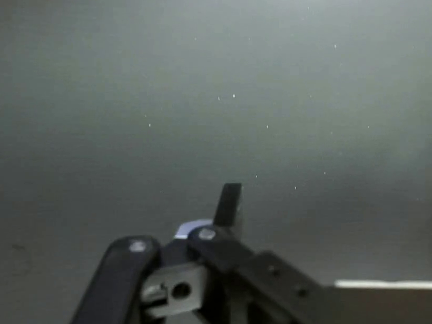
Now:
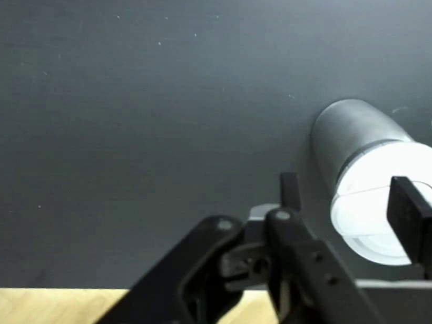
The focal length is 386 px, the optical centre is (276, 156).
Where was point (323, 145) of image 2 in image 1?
out of view
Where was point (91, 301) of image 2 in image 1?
out of view
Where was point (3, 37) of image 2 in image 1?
[165, 216]
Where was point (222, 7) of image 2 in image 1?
[343, 144]
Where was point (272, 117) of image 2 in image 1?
[405, 219]
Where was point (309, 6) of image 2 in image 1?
[418, 123]
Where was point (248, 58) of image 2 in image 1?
[374, 178]
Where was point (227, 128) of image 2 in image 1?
[368, 238]
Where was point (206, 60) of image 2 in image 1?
[338, 189]
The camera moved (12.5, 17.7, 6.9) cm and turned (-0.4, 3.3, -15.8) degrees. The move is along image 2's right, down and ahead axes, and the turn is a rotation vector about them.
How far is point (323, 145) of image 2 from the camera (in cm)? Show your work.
Match in image 1: out of view, so can't triangulate
Estimated depth ≈ 38.5 cm
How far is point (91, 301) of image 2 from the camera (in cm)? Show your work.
Match in image 1: out of view, so can't triangulate
Estimated depth ≈ 144.0 cm
